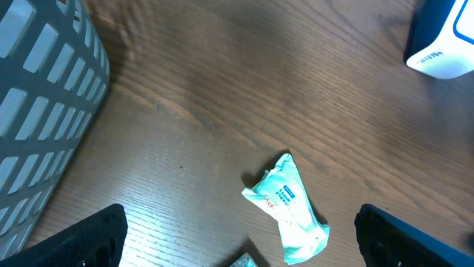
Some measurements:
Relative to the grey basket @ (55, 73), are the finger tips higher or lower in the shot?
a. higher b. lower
b. lower
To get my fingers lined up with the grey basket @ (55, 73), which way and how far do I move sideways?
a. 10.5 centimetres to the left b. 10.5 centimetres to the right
a. 10.5 centimetres to the left
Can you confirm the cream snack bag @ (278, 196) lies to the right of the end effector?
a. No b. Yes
b. Yes
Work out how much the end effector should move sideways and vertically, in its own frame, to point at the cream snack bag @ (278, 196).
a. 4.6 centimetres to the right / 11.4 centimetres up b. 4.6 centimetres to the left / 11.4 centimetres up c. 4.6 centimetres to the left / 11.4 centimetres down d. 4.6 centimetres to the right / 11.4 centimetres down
d. 4.6 centimetres to the right / 11.4 centimetres down
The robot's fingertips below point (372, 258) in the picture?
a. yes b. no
b. no
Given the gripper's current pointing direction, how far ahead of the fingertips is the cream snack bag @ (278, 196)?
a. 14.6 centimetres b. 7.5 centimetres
a. 14.6 centimetres
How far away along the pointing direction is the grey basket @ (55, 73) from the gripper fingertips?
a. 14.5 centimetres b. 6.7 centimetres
b. 6.7 centimetres
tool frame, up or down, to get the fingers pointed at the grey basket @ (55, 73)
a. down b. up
b. up
